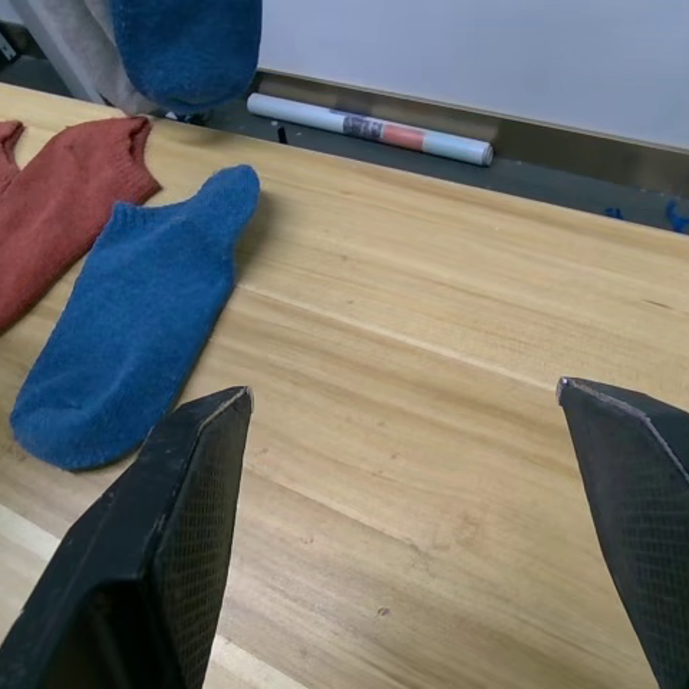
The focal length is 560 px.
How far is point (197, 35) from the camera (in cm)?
31.4
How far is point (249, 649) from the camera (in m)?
0.19
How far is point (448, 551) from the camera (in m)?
0.20
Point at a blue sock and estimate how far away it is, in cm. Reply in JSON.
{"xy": [109, 372], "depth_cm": 26.4}
